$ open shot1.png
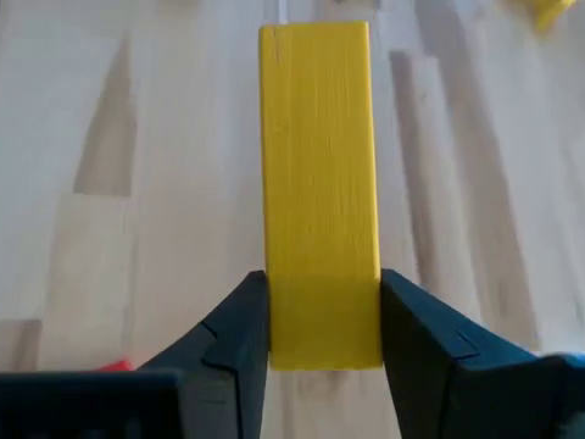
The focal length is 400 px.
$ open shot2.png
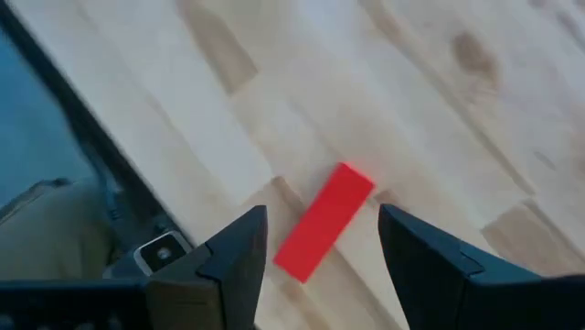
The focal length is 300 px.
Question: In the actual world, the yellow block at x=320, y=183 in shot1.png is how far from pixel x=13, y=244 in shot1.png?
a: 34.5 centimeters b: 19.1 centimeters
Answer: b

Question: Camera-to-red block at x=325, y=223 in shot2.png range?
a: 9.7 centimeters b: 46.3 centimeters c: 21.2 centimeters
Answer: c

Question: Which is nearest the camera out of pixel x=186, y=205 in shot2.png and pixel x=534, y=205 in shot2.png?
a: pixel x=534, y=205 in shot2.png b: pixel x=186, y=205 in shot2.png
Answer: a

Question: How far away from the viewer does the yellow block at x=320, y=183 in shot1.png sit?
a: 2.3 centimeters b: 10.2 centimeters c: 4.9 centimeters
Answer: b

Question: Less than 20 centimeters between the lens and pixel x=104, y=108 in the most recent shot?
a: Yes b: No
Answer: b

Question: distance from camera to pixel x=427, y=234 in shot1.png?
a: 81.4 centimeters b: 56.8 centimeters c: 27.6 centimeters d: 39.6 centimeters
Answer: c

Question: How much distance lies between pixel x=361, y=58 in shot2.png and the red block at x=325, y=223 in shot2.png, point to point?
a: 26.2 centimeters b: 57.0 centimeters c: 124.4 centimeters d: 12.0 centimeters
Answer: d

